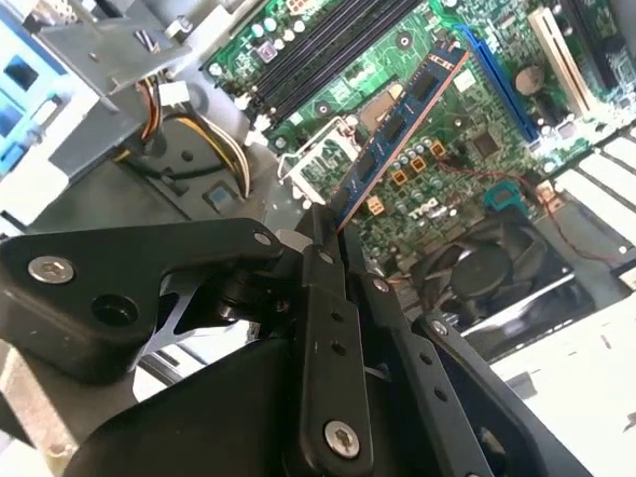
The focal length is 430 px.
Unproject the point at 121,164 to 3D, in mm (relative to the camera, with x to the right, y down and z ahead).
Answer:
(-163, -61, 350)

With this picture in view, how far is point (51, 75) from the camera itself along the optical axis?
0.171 meters

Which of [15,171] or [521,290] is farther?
[521,290]

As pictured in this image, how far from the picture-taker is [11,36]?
164 millimetres

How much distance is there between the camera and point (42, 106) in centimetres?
18.2

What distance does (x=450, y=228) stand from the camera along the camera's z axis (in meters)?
0.377

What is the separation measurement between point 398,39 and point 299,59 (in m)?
0.072

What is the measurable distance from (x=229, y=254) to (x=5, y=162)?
6.52 inches

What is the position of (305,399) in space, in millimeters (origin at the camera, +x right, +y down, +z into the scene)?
(-2, 25, 66)

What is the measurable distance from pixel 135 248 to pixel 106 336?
2.4cm

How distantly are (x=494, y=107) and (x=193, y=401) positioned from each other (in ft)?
1.080

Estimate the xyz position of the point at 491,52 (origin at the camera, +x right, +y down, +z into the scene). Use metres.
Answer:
(0.123, -0.132, 0.304)

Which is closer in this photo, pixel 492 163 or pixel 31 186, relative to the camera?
pixel 31 186

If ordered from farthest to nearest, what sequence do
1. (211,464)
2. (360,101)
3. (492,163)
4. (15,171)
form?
(492,163)
(360,101)
(15,171)
(211,464)

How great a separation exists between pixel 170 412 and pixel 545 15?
0.330 metres

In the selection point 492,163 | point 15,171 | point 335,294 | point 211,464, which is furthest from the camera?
point 492,163

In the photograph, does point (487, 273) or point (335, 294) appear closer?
point (335, 294)

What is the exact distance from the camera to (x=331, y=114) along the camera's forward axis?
1.084 ft

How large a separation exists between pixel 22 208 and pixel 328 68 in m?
0.213

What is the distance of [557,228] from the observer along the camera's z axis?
302 mm

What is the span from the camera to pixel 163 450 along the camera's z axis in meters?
0.056

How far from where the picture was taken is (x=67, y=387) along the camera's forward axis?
64 millimetres

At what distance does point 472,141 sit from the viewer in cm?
34.0
